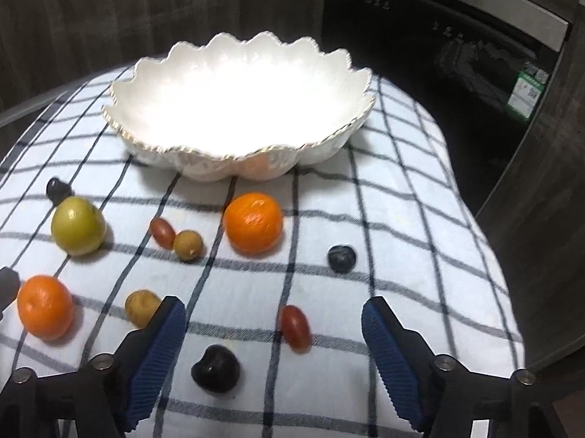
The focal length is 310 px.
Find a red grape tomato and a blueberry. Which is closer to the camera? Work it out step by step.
Red grape tomato: pixel (295, 326), depth ~ 18.0 cm
Blueberry: pixel (342, 258), depth ~ 21.7 cm
Depths: 18.0 < 21.7
Answer: red grape tomato
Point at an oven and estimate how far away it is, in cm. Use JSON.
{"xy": [443, 38], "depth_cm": 41.3}
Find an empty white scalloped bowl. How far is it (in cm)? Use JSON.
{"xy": [238, 98], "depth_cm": 37.8}
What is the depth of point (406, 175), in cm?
28.9
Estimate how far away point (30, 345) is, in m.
0.162
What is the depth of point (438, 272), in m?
0.214
